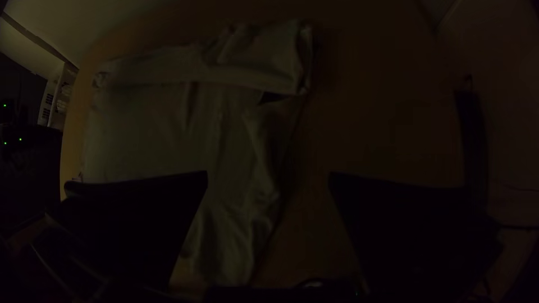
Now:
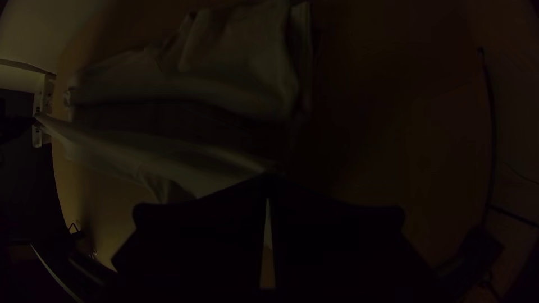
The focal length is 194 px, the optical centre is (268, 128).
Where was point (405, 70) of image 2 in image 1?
[378, 73]
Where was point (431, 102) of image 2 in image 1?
[399, 95]
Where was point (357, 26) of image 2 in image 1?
[344, 44]
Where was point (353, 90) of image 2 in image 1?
[340, 84]
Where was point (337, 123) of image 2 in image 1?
[328, 105]
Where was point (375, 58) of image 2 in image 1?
[356, 65]
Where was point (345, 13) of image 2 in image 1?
[337, 36]
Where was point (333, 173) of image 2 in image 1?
[326, 139]
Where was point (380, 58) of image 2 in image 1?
[359, 65]
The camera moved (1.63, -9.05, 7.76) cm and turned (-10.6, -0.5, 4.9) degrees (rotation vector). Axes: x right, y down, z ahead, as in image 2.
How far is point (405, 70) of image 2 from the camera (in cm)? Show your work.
Same point in image 1: (378, 73)
Lens distortion: too large to triangulate
Depth ~ 18.0 cm
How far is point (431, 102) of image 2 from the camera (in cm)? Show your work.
Same point in image 1: (399, 95)
Lens distortion: too large to triangulate
Depth ~ 17.3 cm
